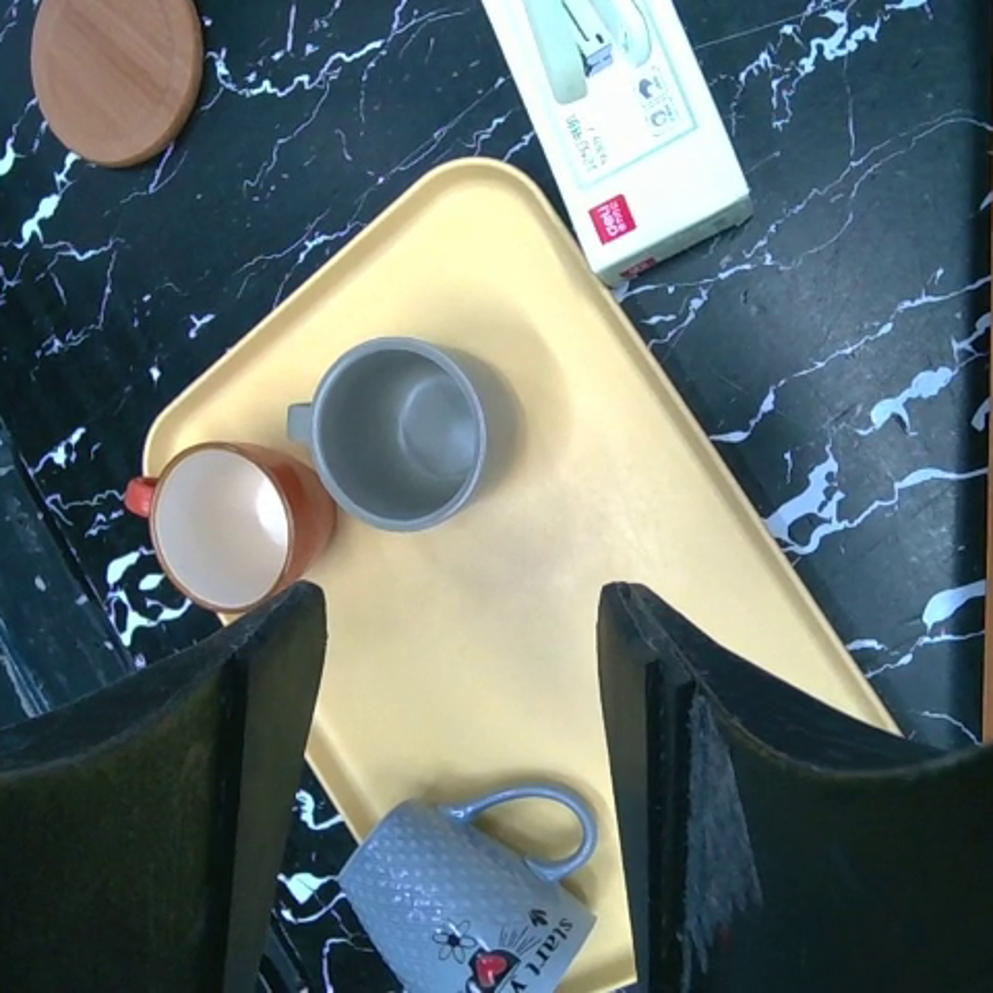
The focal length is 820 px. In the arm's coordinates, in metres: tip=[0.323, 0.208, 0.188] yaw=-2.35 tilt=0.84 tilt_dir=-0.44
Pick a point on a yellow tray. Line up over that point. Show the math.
Yellow tray: at (458, 691)
Going straight down, the gripper lands at: (627, 506)
Gap right in the picture ≈ -0.071 m
Gap up in the picture ≈ -0.081 m
Picture right, in the arm's axes = (cos(yaw), sin(yaw)) = (cos(-2.35), sin(-2.35)) = (-0.703, -0.711)
Picture up, in the arm's axes = (-sin(yaw), cos(yaw)) = (0.711, -0.703)
Move = gap right × picture right + gap up × picture up = -0.071 × (-0.703, -0.711) + (-0.081) × (0.711, -0.703) = (-0.008, 0.107) m
New position = tip + move = (0.323, 0.208) + (-0.008, 0.107) = (0.315, 0.315) m
Length of the move = √((-0.008)² + 0.107²) = 0.107 m
Lined up already (within 0.02 m)? 0.107 ≥ 0.02, so no
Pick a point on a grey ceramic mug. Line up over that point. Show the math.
Grey ceramic mug: at (468, 915)
Going straight down, the gripper lands at: (627, 506)
Gap right in the picture ≈ -0.047 m
Gap up in the picture ≈ -0.146 m
Picture right, in the arm's axes = (cos(yaw), sin(yaw)) = (cos(-2.35), sin(-2.35)) = (-0.703, -0.711)
Picture up, in the arm's axes = (-sin(yaw), cos(yaw)) = (0.711, -0.703)
Move = gap right × picture right + gap up × picture up = -0.047 × (-0.703, -0.711) + (-0.146) × (0.711, -0.703) = (-0.071, 0.136) m
New position = tip + move = (0.323, 0.208) + (-0.071, 0.136) = (0.252, 0.344) m
Length of the move = √((-0.071)² + 0.136²) = 0.153 m
Lined up already (within 0.02 m)? 0.153 ≥ 0.02, so no
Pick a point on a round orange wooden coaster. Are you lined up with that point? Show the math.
Round orange wooden coaster: at (118, 63)
Going straight down, the gripper lands at: (627, 506)
Gap right in the picture ≈ -0.220 m
Gap up in the picture ≈ 0.186 m
Picture right, in the arm's axes = (cos(yaw), sin(yaw)) = (cos(-2.35), sin(-2.35)) = (-0.703, -0.711)
Picture up, in the arm's axes = (-sin(yaw), cos(yaw)) = (0.711, -0.703)
Move = gap right × picture right + gap up × picture up = -0.220 × (-0.703, -0.711) + 0.186 × (0.711, -0.703) = (0.287, 0.026) m
New position = tip + move = (0.323, 0.208) + (0.287, 0.026) = (0.610, 0.234) m
Length of the move = √(0.287² + 0.026²) = 0.288 m
Lined up (within 0.02 m)? 0.288 ≥ 0.02, so no
